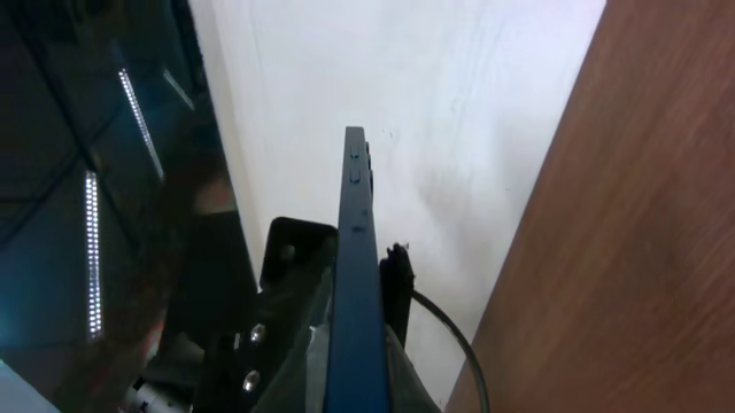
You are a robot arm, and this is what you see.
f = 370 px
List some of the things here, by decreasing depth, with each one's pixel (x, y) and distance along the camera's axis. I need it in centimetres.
white LED strip light: [124, 79], 156.6 cm
white LED strip light: [91, 191], 140.8 cm

